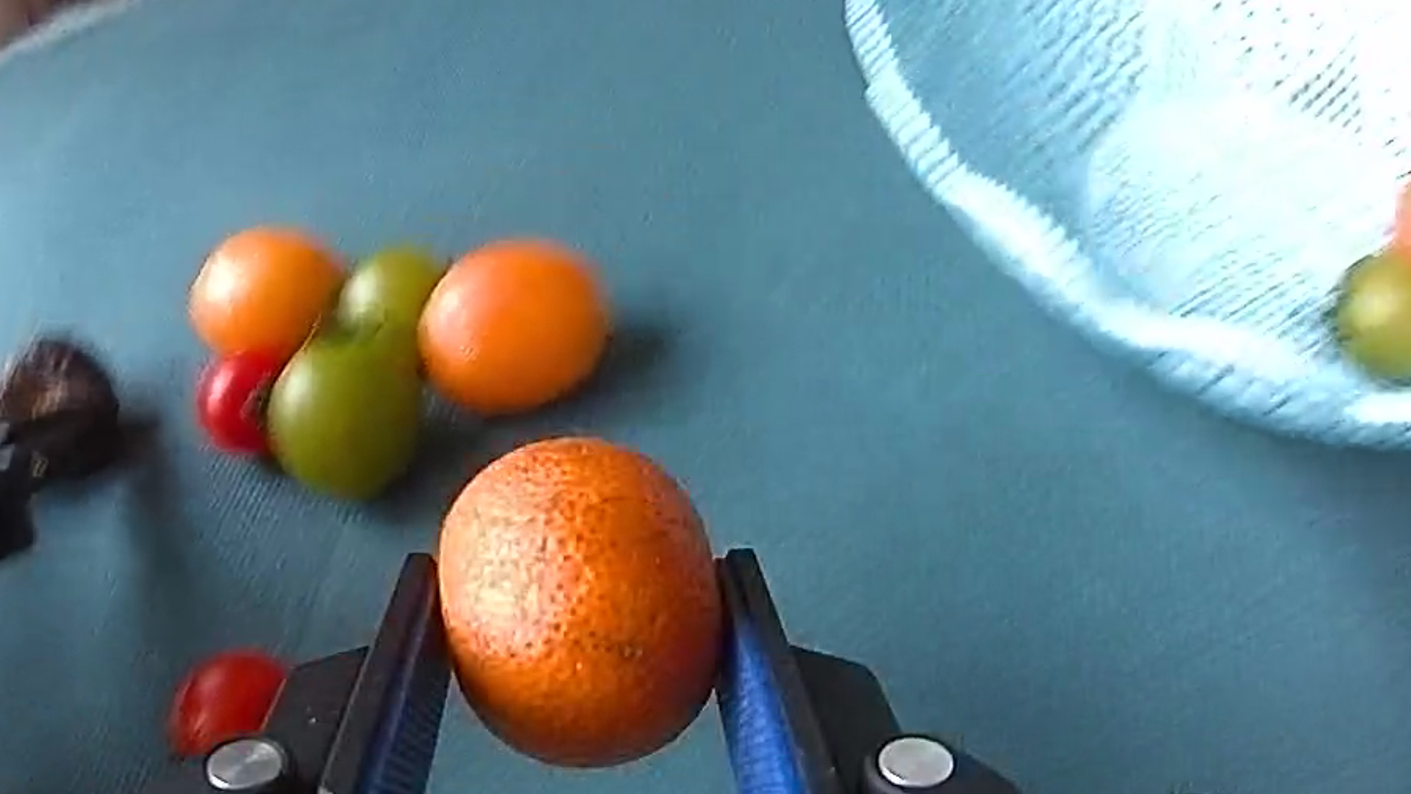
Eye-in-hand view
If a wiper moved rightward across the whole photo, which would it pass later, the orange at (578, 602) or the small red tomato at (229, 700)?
the orange
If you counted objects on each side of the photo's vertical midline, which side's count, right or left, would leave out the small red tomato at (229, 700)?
right
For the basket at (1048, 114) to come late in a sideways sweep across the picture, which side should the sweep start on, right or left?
left
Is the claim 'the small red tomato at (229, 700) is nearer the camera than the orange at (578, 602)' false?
yes
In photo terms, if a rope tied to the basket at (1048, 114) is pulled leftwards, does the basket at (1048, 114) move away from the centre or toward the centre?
toward the centre
